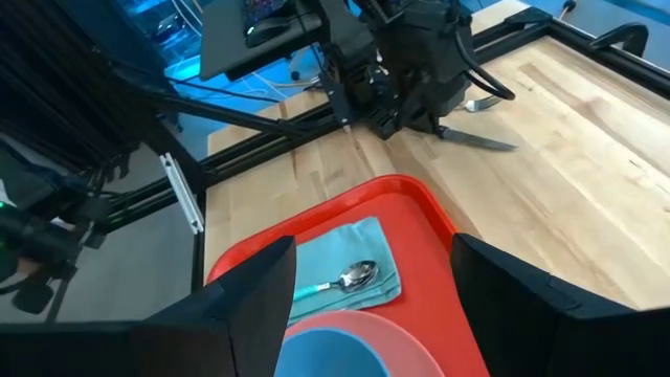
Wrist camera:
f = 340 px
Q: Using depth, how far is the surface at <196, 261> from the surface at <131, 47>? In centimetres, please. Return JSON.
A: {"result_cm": 320.3}
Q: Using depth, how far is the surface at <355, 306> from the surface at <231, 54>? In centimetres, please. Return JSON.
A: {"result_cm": 77.9}
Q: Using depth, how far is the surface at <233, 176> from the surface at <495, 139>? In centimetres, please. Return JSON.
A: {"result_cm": 48.7}
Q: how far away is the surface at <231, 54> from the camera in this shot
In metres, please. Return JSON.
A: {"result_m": 0.917}
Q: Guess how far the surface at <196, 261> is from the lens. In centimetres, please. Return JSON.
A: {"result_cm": 57.1}
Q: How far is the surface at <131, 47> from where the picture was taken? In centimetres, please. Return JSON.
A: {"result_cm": 297.0}
